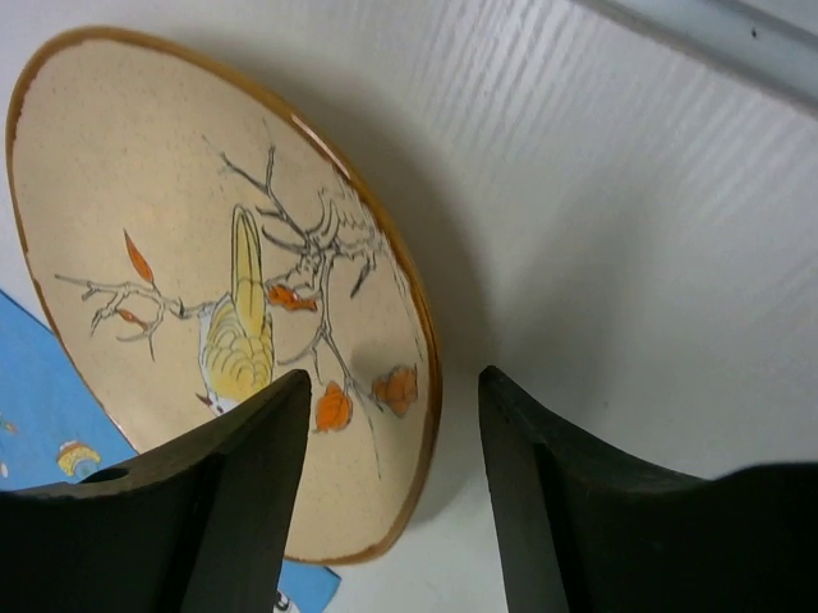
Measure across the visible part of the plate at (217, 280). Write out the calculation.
Actual size ≈ 18.3 cm
Opposite edges: (48, 42), (403, 527)
Size in the image = √((403 − 48)² + (527 − 42)²) = 601 px
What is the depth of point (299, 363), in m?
0.174
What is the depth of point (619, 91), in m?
0.111
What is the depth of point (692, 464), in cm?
13.7
